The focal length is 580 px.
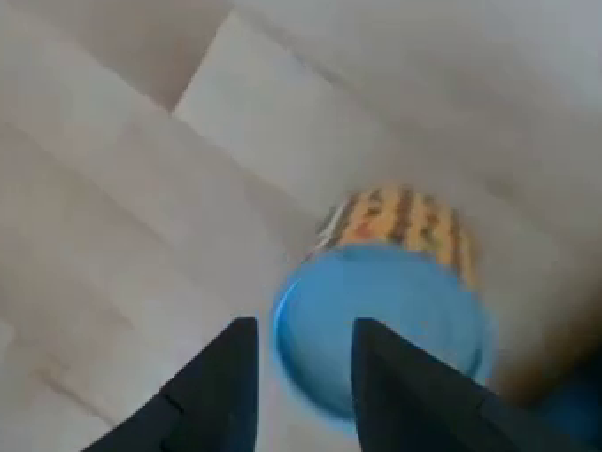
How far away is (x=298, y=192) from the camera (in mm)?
218

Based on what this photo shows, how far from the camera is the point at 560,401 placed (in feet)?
0.65

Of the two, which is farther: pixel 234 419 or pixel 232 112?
pixel 232 112

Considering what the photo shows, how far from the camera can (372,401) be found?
0.309 ft

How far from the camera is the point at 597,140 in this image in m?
0.19

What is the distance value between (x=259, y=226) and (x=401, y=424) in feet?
0.49

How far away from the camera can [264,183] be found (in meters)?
0.22

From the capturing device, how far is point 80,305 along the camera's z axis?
261 millimetres

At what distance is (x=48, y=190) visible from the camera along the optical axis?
24.4cm

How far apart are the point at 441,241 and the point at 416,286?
1.8 centimetres

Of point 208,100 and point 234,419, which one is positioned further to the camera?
point 208,100

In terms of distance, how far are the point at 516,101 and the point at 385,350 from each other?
0.13 m

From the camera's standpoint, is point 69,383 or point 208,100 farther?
point 69,383

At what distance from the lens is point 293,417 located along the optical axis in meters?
0.25

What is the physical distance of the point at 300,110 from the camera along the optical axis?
208 mm

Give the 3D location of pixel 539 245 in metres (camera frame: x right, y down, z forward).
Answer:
(0.082, 0.007, 0.205)

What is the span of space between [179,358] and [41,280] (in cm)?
7.6

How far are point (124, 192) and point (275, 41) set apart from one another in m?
0.09

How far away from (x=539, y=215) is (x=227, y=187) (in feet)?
0.37

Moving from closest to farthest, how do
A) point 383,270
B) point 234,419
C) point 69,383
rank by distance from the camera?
point 234,419
point 383,270
point 69,383

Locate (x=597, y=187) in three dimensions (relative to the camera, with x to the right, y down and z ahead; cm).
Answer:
(9.7, -1.3, 19.4)

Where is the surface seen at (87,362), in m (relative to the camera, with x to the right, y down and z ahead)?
(-0.106, 0.067, 0.272)

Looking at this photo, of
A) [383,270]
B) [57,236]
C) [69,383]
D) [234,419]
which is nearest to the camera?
[234,419]
